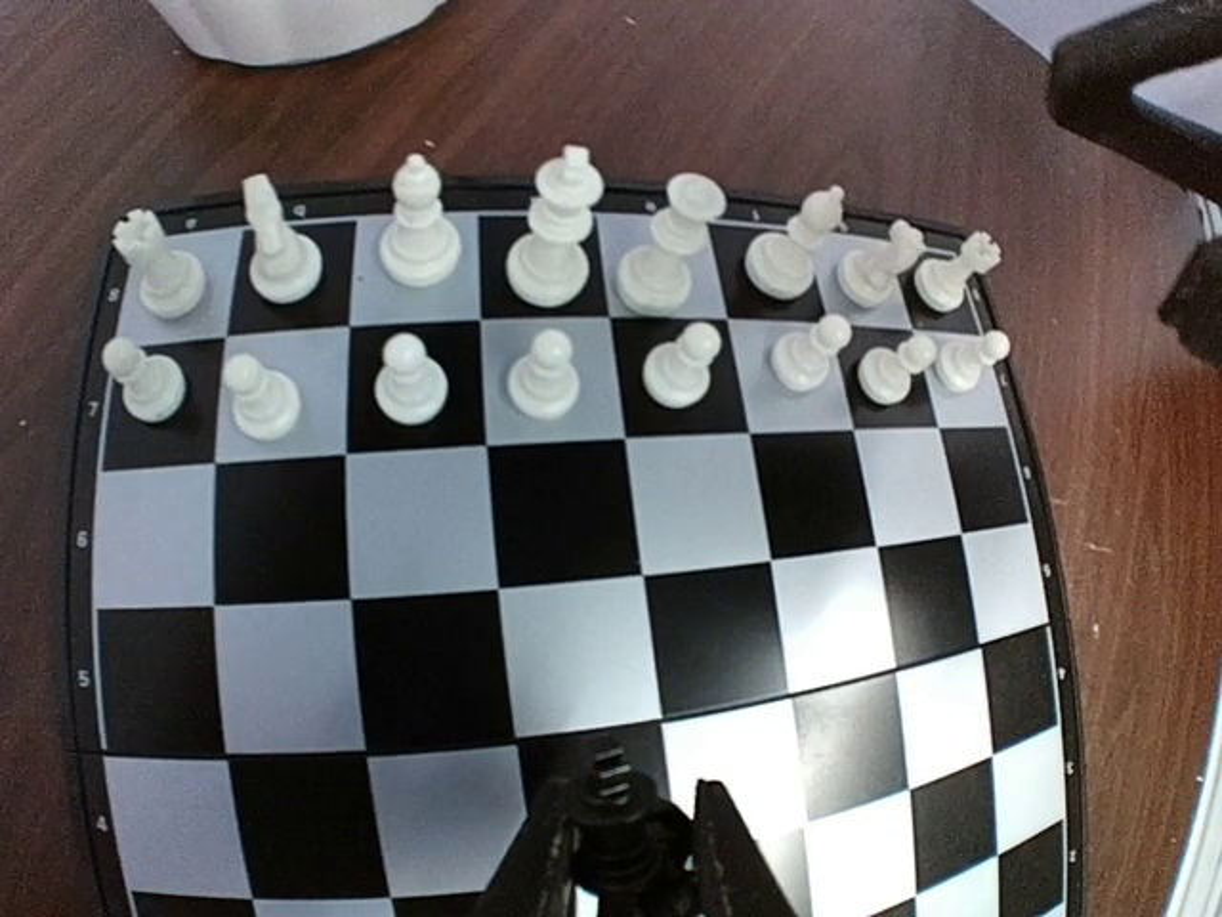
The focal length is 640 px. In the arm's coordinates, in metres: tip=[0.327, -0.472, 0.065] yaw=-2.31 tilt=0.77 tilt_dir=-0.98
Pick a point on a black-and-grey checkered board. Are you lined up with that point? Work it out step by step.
Black-and-grey checkered board: pixel (358, 625)
Going straight down, the gripper lands at: (635, 809)
Gap right in the image ≈ -0.052 m
Gap up in the image ≈ 0.030 m
Image right, in the arm's axes = (cos(yaw), sin(yaw)) = (cos(-2.31), sin(-2.31)) = (-0.674, -0.739)
Image up, in the arm's axes = (-sin(yaw), cos(yaw)) = (0.739, -0.674)
Move = gap right · image right + gap up · image up = -0.052 · (-0.674, -0.739) + 0.030 · (0.739, -0.674) = (0.057, 0.018) m
Goal = tip + move = (0.327, -0.472) + (0.057, 0.018) = (0.384, -0.454) m
Length of the move = √(0.057² + 0.018²) = 0.060 m
Lined up (within 0.02 m)? 0.060 ≥ 0.02, so no
